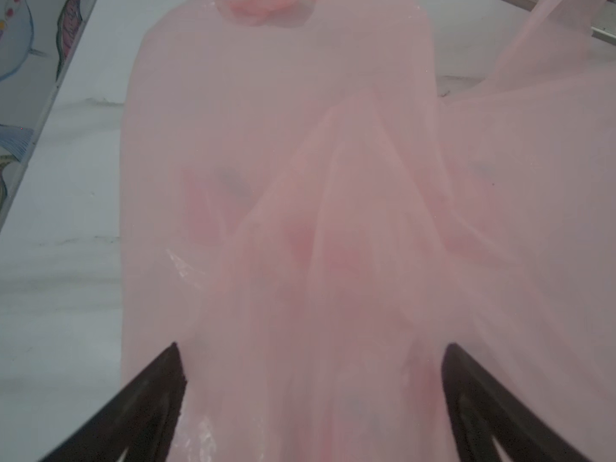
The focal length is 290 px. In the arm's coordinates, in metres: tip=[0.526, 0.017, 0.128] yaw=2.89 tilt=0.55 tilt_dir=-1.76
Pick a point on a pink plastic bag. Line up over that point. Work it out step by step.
Pink plastic bag: pixel (486, 215)
Where the gripper would land: (316, 288)
Gap right in the image ≈ 0.122 m
Gap up in the image ≈ 0.049 m
Image right, in the arm's axes = (cos(yaw), sin(yaw)) = (cos(2.89), sin(2.89)) = (-0.969, 0.249)
Image up, in the arm's axes = (-sin(yaw), cos(yaw)) = (-0.249, -0.969)
Move = gap right * image right + gap up * image up = 0.122 * (-0.969, 0.249) + 0.049 * (-0.249, -0.969) = (-0.130, -0.017) m
Target = tip + move = (0.526, 0.017) + (-0.130, -0.017) = (0.396, 0.000) m
Length of the move = sqrt((-0.130)^2 + (-0.017)^2) = 0.131 m
Lined up before the move (within 0.02 m)? 0.131 >= 0.02, so no
